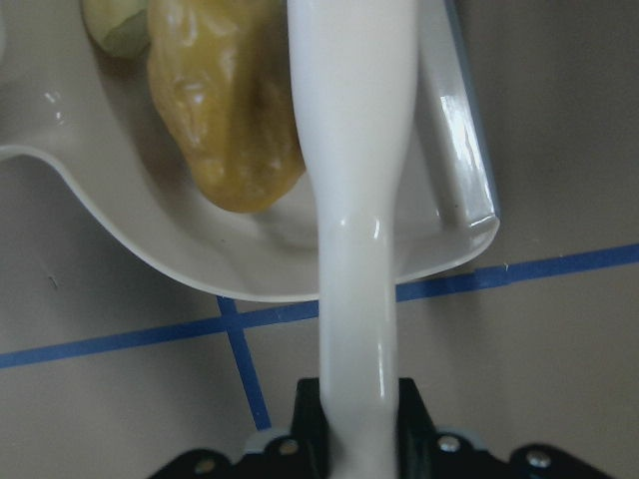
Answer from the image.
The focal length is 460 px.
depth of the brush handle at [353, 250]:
12.9 centimetres.
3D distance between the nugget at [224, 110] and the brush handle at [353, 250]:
8.6 centimetres.
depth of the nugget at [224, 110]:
17.8 centimetres.
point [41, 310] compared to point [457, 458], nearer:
Point [457, 458].
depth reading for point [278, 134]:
18.4 centimetres.
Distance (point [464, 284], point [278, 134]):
12.8 centimetres.
